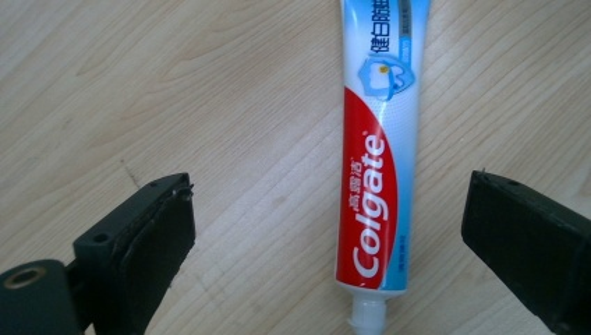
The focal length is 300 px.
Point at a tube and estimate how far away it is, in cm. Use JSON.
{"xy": [377, 168], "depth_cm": 15.3}
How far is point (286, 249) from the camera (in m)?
0.188
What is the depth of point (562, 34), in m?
0.174
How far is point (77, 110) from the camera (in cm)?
22.8
